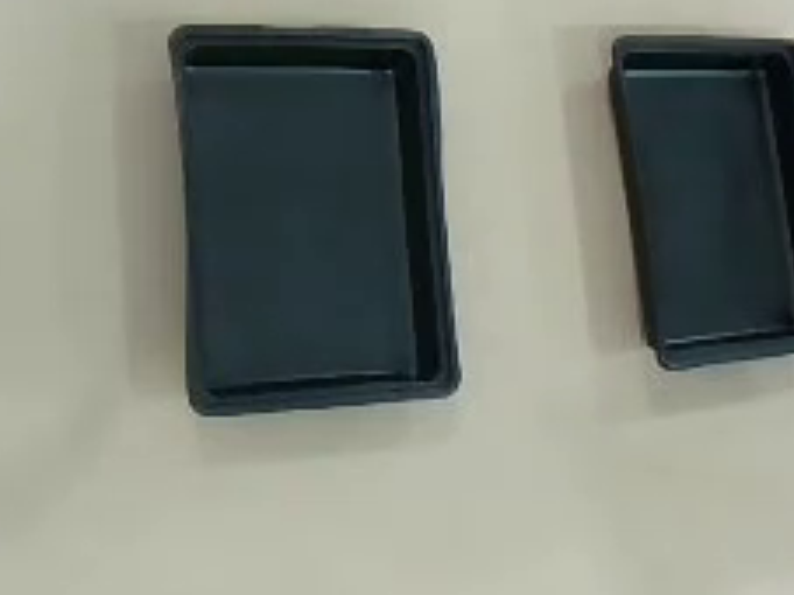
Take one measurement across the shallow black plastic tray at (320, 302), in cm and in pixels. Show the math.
Real span ≈ 13.0 cm
Opposite edges: (186, 222), (442, 210)
Apparent span = √((442 - 186)² + (222 - 210)²) = 256 px
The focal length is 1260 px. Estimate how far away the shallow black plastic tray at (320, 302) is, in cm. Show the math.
Depth = focal length · real span / apparent span = 1260 · 13.0 / 256 = 64.0 cm
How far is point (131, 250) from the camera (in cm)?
60.6
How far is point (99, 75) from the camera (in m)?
0.599
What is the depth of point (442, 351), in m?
0.644
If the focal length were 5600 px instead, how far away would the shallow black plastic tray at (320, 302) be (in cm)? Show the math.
Depth = focal length · real span / apparent span = 5600 · 13.0 / 256 = 284.4 cm
